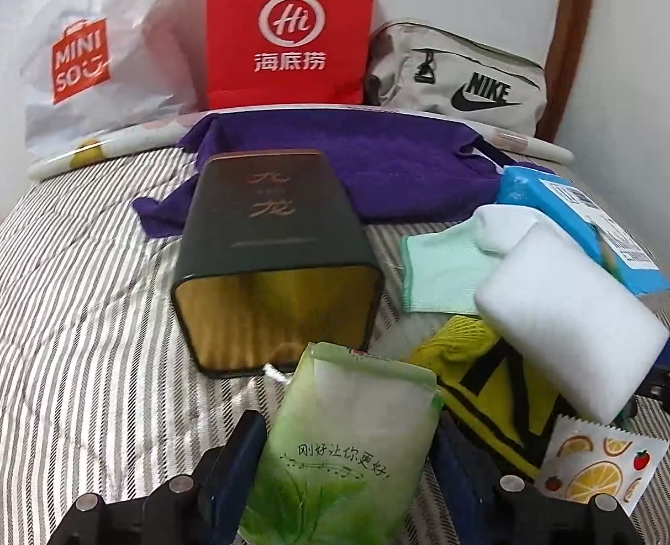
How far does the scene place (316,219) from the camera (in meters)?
0.14

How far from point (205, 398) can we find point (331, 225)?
0.310 ft

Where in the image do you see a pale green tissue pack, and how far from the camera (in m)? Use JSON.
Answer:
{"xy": [341, 467], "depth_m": 0.084}

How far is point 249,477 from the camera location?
0.08 meters

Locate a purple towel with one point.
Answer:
(352, 168)

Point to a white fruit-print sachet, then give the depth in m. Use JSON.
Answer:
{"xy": [600, 461], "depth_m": 0.087}

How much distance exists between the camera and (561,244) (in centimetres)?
12.5

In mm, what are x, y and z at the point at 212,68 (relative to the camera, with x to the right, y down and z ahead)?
(-168, -291, 389)

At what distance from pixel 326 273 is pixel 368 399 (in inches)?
1.82

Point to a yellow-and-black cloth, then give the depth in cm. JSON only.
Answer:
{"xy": [484, 395], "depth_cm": 13.6}

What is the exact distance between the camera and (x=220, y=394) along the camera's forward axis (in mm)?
141

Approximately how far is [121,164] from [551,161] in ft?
2.30

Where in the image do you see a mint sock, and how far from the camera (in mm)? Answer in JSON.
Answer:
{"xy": [440, 273], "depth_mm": 217}

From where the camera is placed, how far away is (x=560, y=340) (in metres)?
0.11

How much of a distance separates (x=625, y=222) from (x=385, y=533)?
1.962ft

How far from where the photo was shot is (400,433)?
0.293ft

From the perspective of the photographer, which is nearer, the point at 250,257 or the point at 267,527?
the point at 267,527

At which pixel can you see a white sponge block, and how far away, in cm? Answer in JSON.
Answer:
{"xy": [573, 323], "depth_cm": 10.8}

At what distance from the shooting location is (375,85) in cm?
49.3

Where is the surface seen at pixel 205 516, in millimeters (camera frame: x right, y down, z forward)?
(-31, 55, 60)

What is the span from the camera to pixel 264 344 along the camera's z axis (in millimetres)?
139

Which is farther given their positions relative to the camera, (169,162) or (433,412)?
(169,162)

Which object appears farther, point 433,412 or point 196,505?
point 433,412
